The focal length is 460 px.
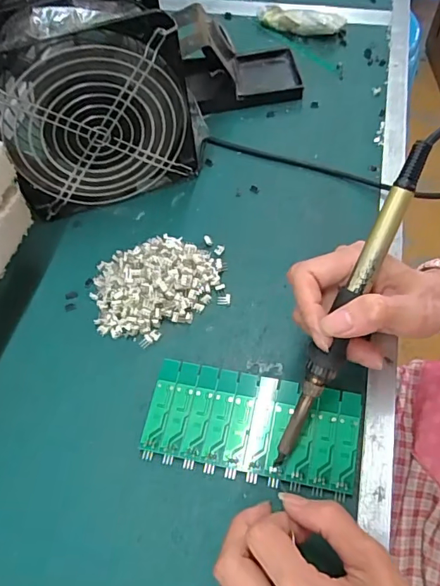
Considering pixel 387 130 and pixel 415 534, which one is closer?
pixel 415 534

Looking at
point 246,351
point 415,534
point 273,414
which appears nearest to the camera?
point 273,414

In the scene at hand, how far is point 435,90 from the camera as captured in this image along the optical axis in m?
1.703

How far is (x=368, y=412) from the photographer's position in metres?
0.309

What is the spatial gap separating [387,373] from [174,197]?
0.239 meters

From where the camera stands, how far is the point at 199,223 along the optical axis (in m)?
0.406

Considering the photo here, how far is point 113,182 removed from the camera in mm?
407

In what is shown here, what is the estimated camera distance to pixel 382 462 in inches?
11.55

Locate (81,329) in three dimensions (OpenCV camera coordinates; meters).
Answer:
(-0.107, 0.029, 0.363)

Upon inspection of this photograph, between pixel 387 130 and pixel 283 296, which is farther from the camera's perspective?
pixel 387 130

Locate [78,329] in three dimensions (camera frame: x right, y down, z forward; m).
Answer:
(-0.109, 0.029, 0.363)

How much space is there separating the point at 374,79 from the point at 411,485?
0.409 m

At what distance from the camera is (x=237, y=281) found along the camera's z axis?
1.224 ft

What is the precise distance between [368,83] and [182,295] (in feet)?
1.037

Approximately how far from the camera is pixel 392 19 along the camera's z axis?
0.548 metres

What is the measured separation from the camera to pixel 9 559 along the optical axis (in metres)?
0.284

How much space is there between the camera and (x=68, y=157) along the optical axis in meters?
0.374

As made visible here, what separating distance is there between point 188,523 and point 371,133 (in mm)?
381

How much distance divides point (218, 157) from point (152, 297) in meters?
0.169

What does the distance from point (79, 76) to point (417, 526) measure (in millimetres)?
455

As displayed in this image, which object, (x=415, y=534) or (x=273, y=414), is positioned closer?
(x=273, y=414)

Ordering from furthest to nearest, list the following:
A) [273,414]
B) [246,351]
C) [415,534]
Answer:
[415,534]
[246,351]
[273,414]

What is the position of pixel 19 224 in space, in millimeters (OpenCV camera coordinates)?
(-145, -49, 343)
